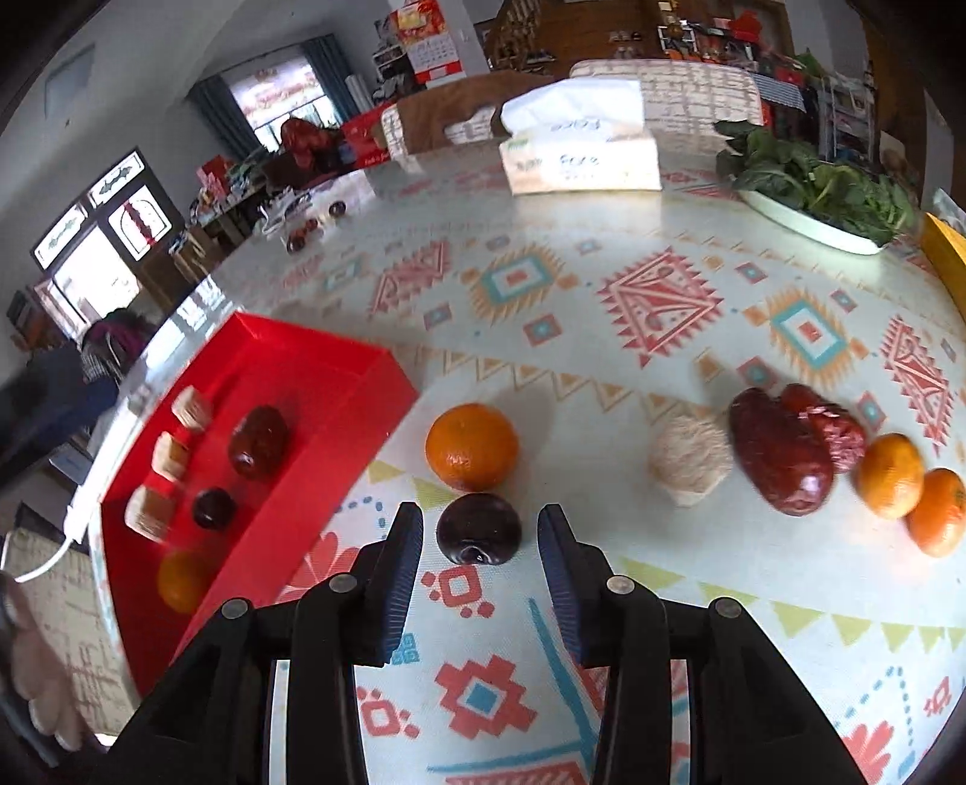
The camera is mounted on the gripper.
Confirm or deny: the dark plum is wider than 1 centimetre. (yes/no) yes
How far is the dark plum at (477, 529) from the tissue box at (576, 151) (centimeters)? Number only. 30.4
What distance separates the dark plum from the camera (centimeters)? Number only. 11.5
